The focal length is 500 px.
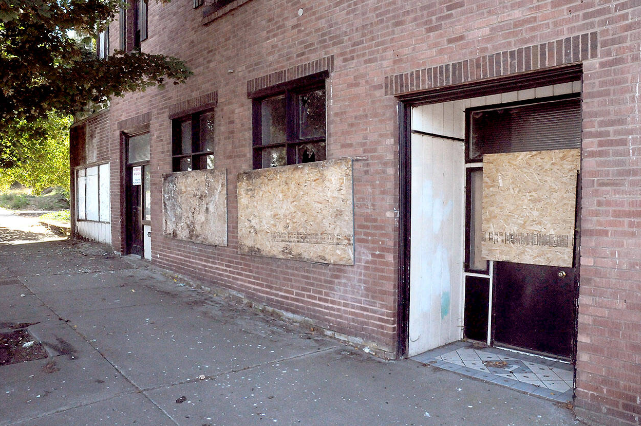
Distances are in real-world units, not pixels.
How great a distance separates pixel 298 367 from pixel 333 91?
3090 millimetres

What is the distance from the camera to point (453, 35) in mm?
4651

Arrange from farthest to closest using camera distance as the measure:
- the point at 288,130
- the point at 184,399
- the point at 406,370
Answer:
the point at 288,130, the point at 406,370, the point at 184,399

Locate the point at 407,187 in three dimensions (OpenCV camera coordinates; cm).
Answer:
(90, -26, 517)

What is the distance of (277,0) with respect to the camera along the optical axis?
663cm

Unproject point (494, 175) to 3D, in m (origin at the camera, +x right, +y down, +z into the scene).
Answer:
(1.90, -0.41, 5.45)

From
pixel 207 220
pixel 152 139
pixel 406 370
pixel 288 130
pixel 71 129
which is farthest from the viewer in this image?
pixel 71 129

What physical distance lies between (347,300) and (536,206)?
2.26m

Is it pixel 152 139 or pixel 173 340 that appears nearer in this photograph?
pixel 173 340

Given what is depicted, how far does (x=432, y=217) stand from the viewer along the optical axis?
5.50 meters

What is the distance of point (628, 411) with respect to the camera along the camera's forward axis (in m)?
3.54

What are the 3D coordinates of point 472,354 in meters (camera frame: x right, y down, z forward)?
(1.66, 1.55, 5.46)

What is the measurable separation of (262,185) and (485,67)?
11.0ft

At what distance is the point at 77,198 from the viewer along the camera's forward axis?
15541 millimetres

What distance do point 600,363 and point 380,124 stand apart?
9.70ft

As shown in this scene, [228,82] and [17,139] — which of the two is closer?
[228,82]

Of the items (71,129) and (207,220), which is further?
(71,129)

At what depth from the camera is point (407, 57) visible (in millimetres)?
5028

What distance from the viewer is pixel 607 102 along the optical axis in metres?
3.65

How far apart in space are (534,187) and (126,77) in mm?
5790

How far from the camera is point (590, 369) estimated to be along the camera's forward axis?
3747 millimetres

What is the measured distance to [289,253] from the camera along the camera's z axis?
20.9 feet

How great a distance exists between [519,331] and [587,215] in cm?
215
